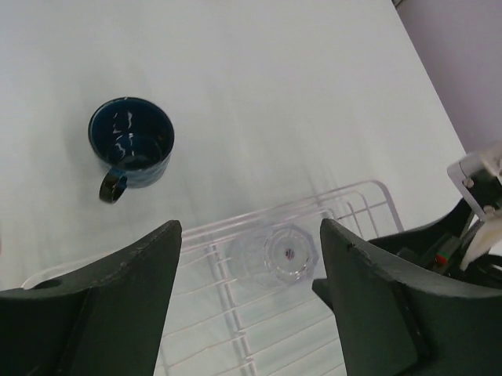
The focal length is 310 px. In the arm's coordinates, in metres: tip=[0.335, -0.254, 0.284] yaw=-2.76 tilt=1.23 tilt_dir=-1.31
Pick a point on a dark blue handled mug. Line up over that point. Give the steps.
Dark blue handled mug: pixel (131, 132)
Spot straight below the gripper: (183, 269)
Offset right in the image: about -0.081 m
Offset up in the image: about 0.164 m
Image right, in the arm's axes = (cos(yaw), sin(yaw)) = (cos(-2.76), sin(-2.76)) = (-0.928, -0.372)
Image up, in the arm's axes = (-sin(yaw), cos(yaw)) = (0.372, -0.928)
Move = offset right * image right + offset up * image up = -0.081 * (-0.928, -0.372) + 0.164 * (0.372, -0.928) = (0.136, -0.122) m
Target = tip + move = (0.335, -0.254) + (0.136, -0.122) = (0.471, -0.376) m
Length of the move = sqrt(0.136^2 + (-0.122)^2) = 0.183 m
Lined up before moving (within 0.02 m)? 0.183 >= 0.02, so no
